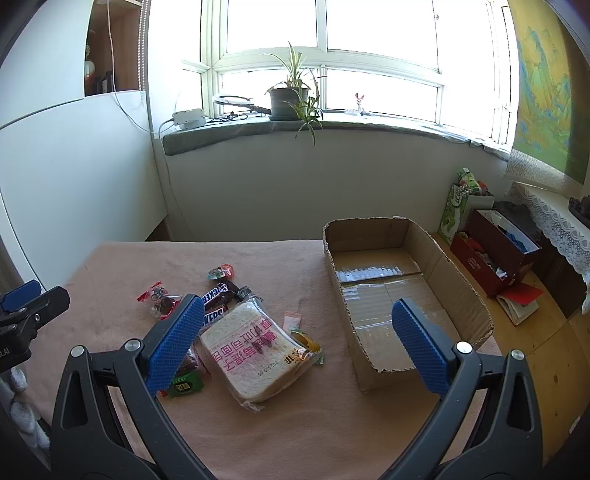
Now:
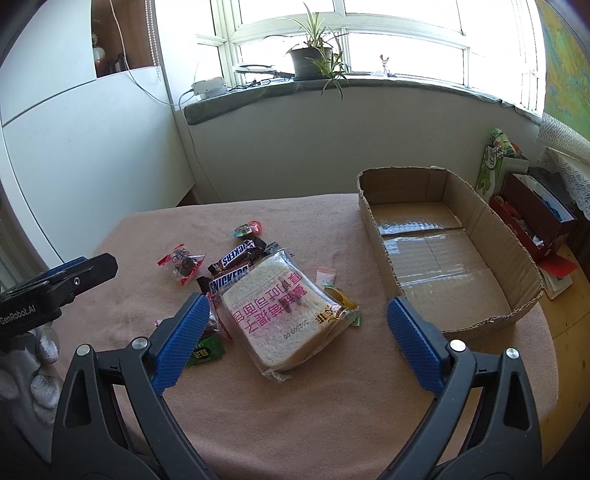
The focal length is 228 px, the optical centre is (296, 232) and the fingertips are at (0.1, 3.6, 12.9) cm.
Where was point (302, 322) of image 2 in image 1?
[273, 363]
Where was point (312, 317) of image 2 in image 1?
[281, 358]
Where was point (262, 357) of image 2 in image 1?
[239, 390]
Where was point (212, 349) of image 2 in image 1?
[193, 383]
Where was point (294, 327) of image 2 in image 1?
[266, 366]
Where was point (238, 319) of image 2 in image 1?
[217, 359]
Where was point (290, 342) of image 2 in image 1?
[263, 379]
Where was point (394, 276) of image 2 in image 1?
[350, 323]
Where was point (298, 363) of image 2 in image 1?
[270, 396]
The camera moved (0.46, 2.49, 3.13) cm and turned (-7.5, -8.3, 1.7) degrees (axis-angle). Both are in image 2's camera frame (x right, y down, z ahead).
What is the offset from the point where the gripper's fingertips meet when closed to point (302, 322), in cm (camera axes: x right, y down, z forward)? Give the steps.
In image 1: (273, 363)
Lens distortion: too large to triangulate
Depth by eye ≈ 17.2 cm
Right of the camera ≈ 0.5 cm
Down from the camera ≈ 7.2 cm
Offset = (right, down, depth) − fingertips = (0.5, 7.2, 17.2) − (0.1, 3.6, 12.9) = (0.4, 3.6, 4.3) cm
If I closed now, would that point be between the fingertips? no
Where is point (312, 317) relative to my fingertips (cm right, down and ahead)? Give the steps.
In image 1: (281, 358)
Lens distortion: too large to triangulate
Depth by eye ≈ 17.4 cm
Right of the camera ≈ 1.3 cm
Down from the camera ≈ 6.8 cm
Offset = (right, down, depth) − fingertips = (1.3, 6.8, 17.4) − (0.1, 3.6, 12.9) = (1.2, 3.2, 4.5) cm
If I closed now, would that point be between the fingertips? no
